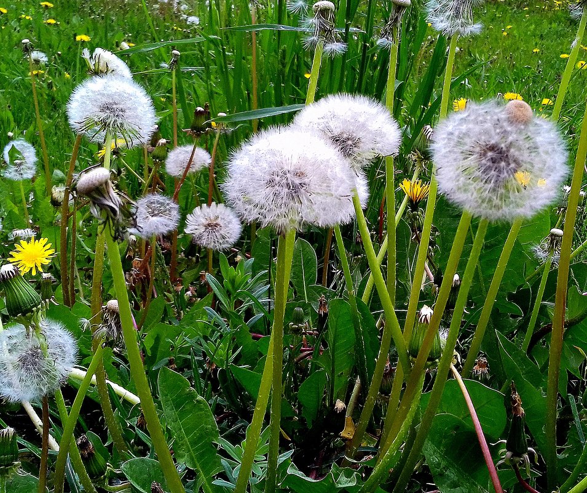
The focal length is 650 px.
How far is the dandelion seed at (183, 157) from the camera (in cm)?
47.4
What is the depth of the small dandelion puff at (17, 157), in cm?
50.7
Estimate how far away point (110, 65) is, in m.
0.284
